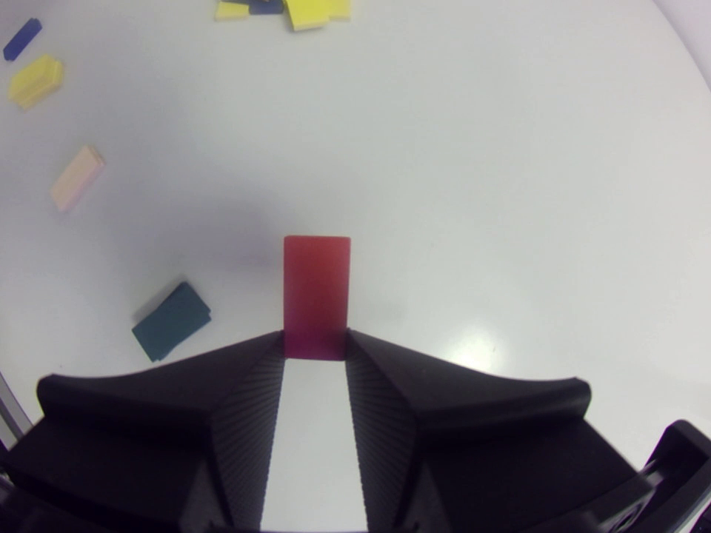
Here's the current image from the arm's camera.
Measured from the camera, the red brick is thirteen centimetres away.
Along its longest axis, the red brick measures five centimetres.
